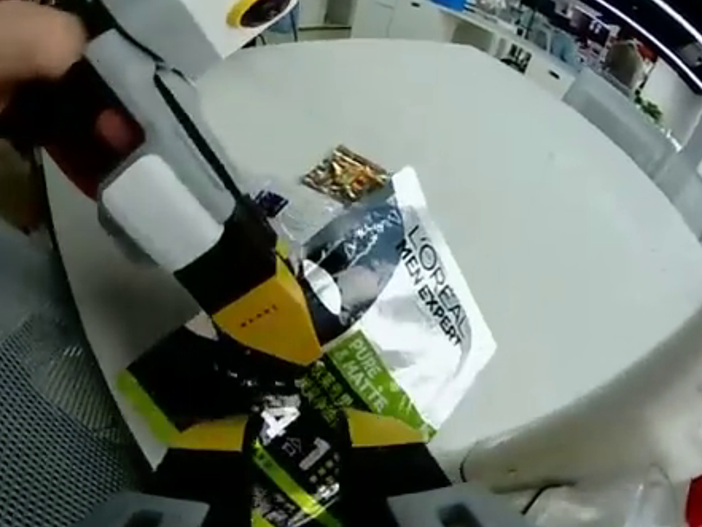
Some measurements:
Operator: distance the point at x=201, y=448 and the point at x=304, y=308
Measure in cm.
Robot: 5.3
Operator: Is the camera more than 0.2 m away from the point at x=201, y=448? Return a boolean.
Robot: False
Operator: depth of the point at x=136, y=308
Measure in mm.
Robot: 155
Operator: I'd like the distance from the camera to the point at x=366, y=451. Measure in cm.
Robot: 7.9
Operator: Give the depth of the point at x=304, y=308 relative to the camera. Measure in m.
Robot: 0.103
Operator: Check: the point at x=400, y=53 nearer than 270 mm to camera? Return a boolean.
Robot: False
